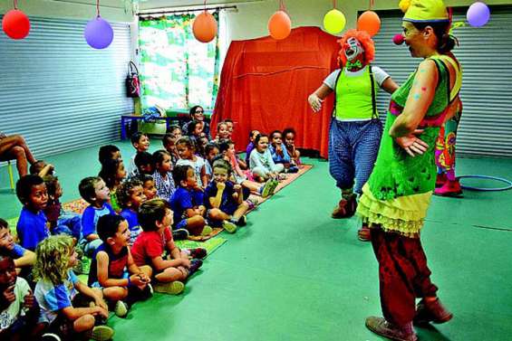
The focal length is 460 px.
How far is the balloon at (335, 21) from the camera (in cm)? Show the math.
Opposite edges: (334, 8), (334, 34)
Actual span ~ 31.2 cm
Apparent span = 34 - 8 = 26 px
Distance = focal length * actual span / apparent span = 460 * 31.2 / 26 = 552.0 cm
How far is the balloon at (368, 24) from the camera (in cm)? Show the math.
Opposite edges: (370, 10), (371, 36)
Actual span ~ 31.3 cm
Apparent span = sqrt((371 - 370)**2 + (36 - 10)**2) = 26 px
Distance = focal length * actual span / apparent span = 460 * 31.3 / 26 = 553.8 cm
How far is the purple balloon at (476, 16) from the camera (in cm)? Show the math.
Opposite edges: (478, 1), (478, 27)
Actual span ~ 29.2 cm
Apparent span = 27 - 1 = 26 px
Distance = focal length * actual span / apparent span = 460 * 29.2 / 26 = 516.6 cm
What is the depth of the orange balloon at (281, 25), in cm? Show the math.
Opposite edges: (279, 10), (279, 39)
Actual span ~ 35.1 cm
Apparent span = 39 - 10 = 29 px
Distance = focal length * actual span / apparent span = 460 * 35.1 / 29 = 556.8 cm
